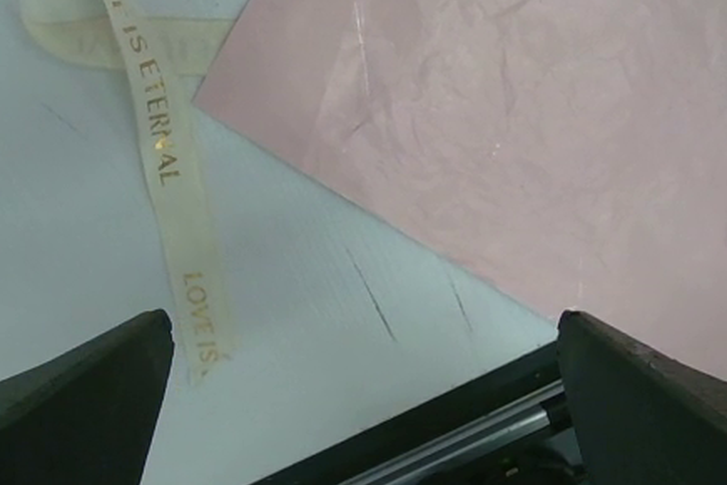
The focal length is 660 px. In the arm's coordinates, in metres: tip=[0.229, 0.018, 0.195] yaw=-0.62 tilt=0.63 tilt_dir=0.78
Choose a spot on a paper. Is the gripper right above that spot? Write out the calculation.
Paper: pixel (520, 44)
Going straight down, the gripper lands at: (323, 190)
Offset right in the image ≈ 0.095 m
Offset up in the image ≈ 0.070 m
Image right, in the arm's axes = (cos(yaw), sin(yaw)) = (cos(-0.62), sin(-0.62)) = (0.814, -0.581)
Image up, in the arm's axes = (-sin(yaw), cos(yaw)) = (0.581, 0.814)
Move = offset right * image right + offset up * image up = 0.095 * (0.814, -0.581) + 0.070 * (0.581, 0.814) = (0.118, 0.002) m
New position = tip + move = (0.229, 0.018) + (0.118, 0.002) = (0.347, 0.020) m
Distance to move = sqrt(0.118^2 + 0.002^2) = 0.118 m
Lined up (within 0.02 m)? 0.118 >= 0.02, so no
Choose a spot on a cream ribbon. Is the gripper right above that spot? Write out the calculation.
Cream ribbon: pixel (162, 49)
Going straight down, the gripper lands at: (323, 190)
Offset right in the image ≈ -0.071 m
Offset up in the image ≈ 0.067 m
Image right, in the arm's axes = (cos(yaw), sin(yaw)) = (cos(-0.62), sin(-0.62)) = (0.814, -0.581)
Image up, in the arm's axes = (-sin(yaw), cos(yaw)) = (0.581, 0.814)
Move = offset right * image right + offset up * image up = -0.071 * (0.814, -0.581) + 0.067 * (0.581, 0.814) = (-0.019, 0.096) m
New position = tip + move = (0.229, 0.018) + (-0.019, 0.096) = (0.210, 0.114) m
Distance to move = sqrt((-0.019)^2 + 0.096^2) = 0.098 m
Lined up (within 0.02 m)? 0.098 >= 0.02, so no
